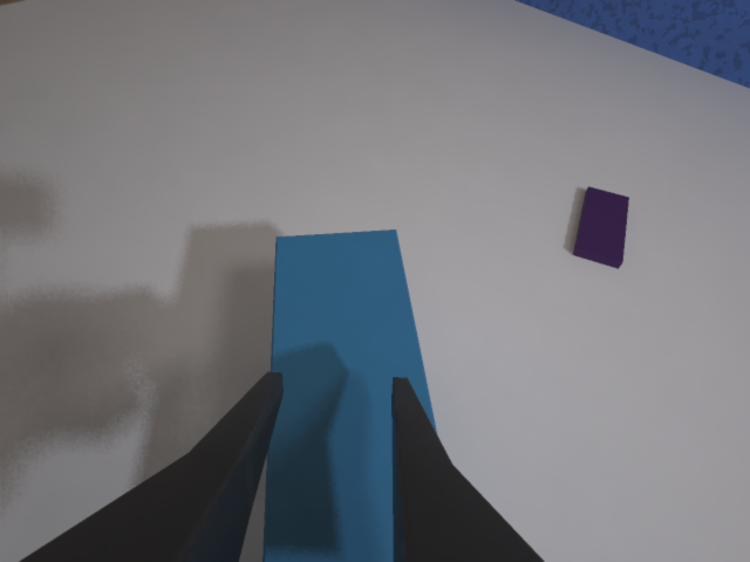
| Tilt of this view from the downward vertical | 39° |
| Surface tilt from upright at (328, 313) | 90° |
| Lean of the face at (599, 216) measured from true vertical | 90° |
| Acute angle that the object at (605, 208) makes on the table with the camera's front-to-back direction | 22° |
